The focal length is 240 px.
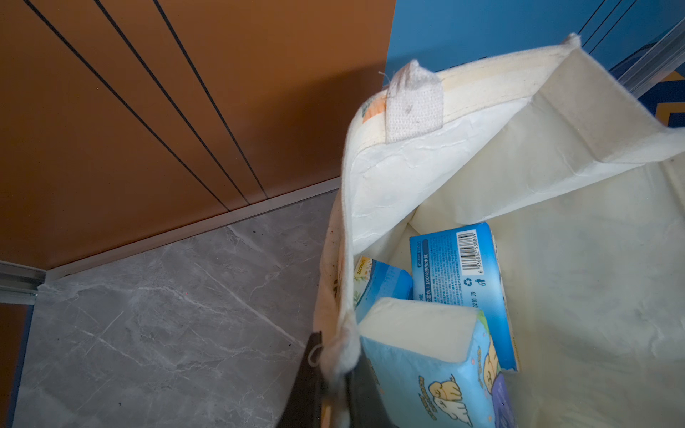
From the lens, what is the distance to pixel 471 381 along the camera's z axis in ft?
0.371

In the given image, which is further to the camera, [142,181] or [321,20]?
[142,181]

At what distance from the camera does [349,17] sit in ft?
0.766

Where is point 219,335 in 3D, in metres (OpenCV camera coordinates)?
(-0.168, 0.167, 0.343)

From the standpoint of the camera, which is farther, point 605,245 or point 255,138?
point 255,138

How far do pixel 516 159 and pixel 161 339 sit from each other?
468 millimetres

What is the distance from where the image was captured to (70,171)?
0.270 meters

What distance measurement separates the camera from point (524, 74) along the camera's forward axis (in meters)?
0.144

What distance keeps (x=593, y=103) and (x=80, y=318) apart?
1.991 ft

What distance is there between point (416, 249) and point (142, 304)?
0.406 m

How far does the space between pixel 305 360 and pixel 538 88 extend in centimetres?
19.5

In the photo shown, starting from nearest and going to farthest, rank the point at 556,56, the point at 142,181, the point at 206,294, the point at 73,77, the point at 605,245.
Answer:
the point at 556,56 → the point at 605,245 → the point at 73,77 → the point at 142,181 → the point at 206,294

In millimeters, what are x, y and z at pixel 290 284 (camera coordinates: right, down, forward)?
(-71, 105, 369)

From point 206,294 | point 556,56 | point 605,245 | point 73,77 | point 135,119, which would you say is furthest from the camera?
point 206,294

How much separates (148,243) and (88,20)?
1.050 feet

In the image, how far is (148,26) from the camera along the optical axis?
7.42 inches

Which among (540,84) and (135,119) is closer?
(540,84)

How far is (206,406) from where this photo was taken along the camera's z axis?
1.017 ft

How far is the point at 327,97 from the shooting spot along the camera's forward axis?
307 mm

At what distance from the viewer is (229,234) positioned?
1.323 feet

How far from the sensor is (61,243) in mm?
365

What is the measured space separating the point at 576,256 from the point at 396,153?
0.183 m

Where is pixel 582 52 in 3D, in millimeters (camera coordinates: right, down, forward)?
(138, -83, 134)
